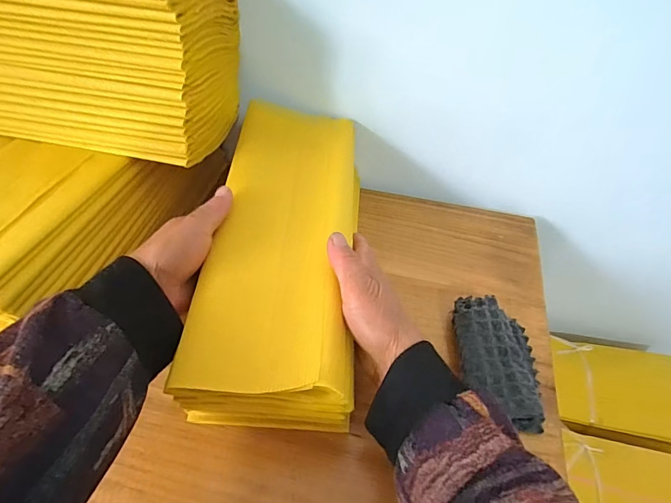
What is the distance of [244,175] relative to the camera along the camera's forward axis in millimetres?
387

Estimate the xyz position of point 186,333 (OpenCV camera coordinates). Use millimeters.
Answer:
(-104, 57, 289)

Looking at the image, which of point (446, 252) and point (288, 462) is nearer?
point (288, 462)

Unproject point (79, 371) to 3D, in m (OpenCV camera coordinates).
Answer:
(-0.139, 0.065, 0.224)

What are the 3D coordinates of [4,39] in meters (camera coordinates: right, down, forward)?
(-0.283, -0.182, 0.353)

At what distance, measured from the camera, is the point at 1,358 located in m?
0.215

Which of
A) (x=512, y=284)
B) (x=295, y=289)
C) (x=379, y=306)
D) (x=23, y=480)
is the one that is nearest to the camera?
(x=23, y=480)

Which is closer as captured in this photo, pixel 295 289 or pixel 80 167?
pixel 295 289

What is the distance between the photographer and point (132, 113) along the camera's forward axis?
0.361 meters

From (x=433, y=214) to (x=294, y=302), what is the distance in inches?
10.26

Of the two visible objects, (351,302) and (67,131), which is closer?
(351,302)

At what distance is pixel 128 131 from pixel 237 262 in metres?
0.162

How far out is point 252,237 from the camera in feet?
1.130

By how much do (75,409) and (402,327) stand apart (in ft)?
0.654

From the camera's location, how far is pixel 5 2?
331 mm

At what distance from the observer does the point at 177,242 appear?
29.7 centimetres

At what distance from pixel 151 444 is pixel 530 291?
0.382m

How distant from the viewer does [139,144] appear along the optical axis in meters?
0.371

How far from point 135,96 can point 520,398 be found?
1.347 ft

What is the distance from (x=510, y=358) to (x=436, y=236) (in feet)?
0.564

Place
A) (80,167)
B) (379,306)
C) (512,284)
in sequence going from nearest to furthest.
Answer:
(379,306), (80,167), (512,284)

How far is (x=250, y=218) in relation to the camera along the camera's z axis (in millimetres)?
355

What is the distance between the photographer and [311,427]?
330 mm
